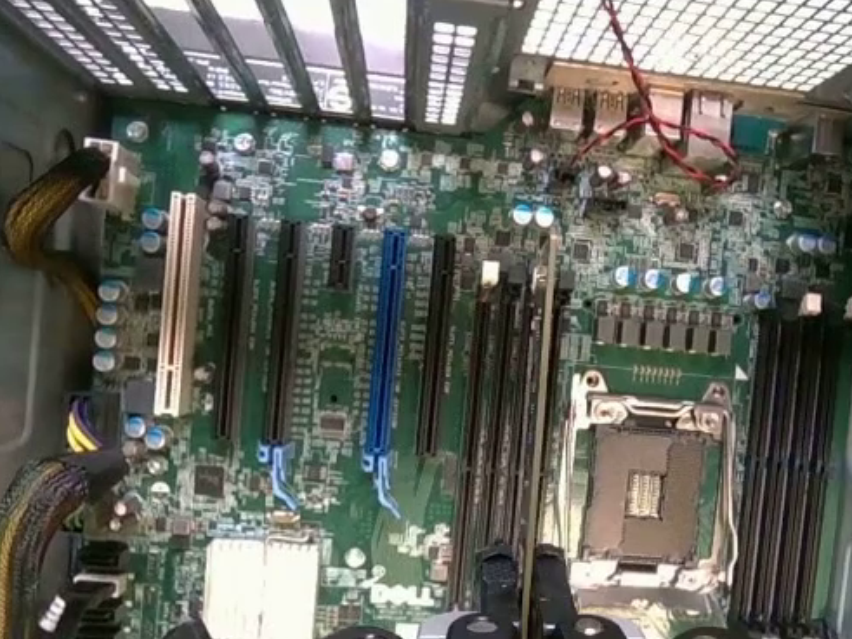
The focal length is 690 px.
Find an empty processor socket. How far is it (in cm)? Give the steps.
Position in the image: (648, 495)
Edges: (638, 561), (650, 431)
Span in pixels = sqrt((650 - 638)^2 + (561 - 431)^2) = 131 px
Physical span ≈ 5.6 cm
Distance from the camera = focal length * physical span / span in pixels = 690 * 5.6 / 131 = 29.5 cm
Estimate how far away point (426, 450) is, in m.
0.279
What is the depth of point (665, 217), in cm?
28.9
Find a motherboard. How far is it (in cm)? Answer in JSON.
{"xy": [328, 355], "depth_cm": 28.1}
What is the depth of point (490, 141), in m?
0.284
